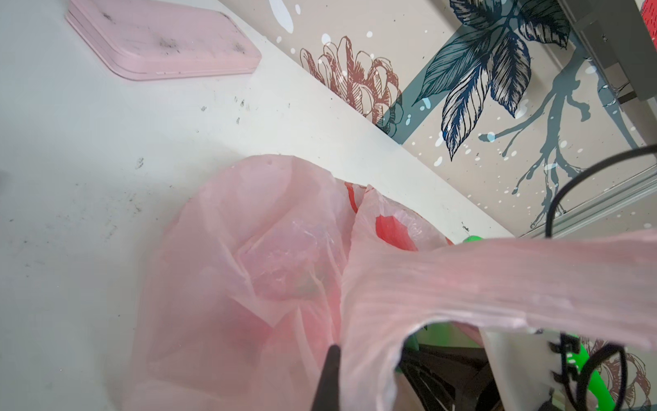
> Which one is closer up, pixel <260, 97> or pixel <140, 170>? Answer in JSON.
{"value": "pixel <140, 170>"}
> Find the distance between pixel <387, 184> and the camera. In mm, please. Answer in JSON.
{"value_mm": 514}
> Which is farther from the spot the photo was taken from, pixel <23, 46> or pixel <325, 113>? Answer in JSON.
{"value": "pixel <325, 113>"}
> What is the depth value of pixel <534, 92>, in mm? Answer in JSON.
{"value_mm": 585}
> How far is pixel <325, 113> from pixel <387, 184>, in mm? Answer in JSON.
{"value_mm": 168}
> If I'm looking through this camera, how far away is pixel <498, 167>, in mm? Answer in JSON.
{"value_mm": 719}
